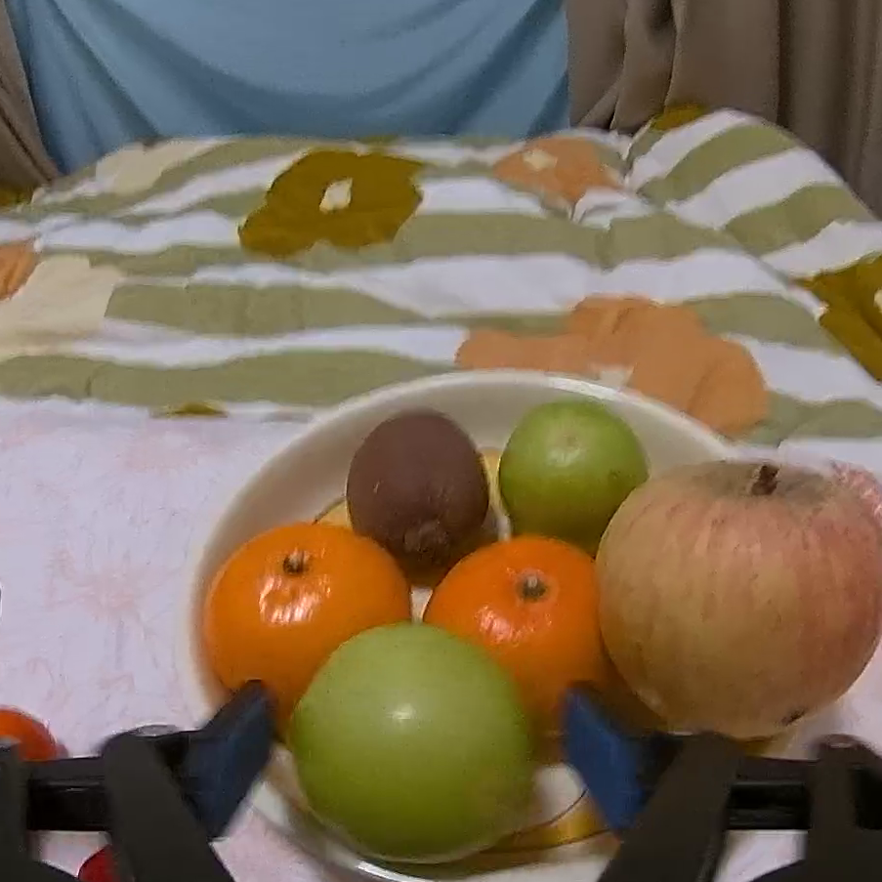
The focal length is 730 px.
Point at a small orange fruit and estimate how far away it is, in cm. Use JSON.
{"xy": [301, 589], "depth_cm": 18.9}
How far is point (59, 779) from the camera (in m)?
0.08
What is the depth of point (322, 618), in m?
0.19
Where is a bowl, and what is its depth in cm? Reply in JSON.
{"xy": [295, 480], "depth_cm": 26.5}
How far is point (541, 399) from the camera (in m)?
0.28
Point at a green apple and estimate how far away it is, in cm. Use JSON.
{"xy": [409, 739], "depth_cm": 12.7}
